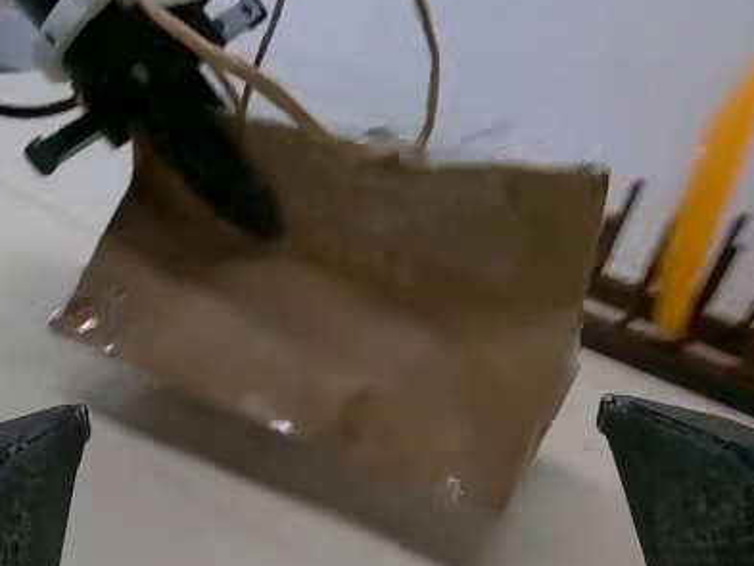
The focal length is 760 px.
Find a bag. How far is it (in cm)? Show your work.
Position in the image: (401, 334)
Opposite edges: (116, 214), (576, 350)
Span in the image = √((576 - 116)² + (350 - 214)²) = 480 px
Actual span ≈ 19.8 cm
Depth = focal length × actual span / span in the image = 760 × 19.8 / 480 = 31.4 cm
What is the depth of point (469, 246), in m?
0.285
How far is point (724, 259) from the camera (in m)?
0.469
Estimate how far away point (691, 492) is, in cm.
8.1
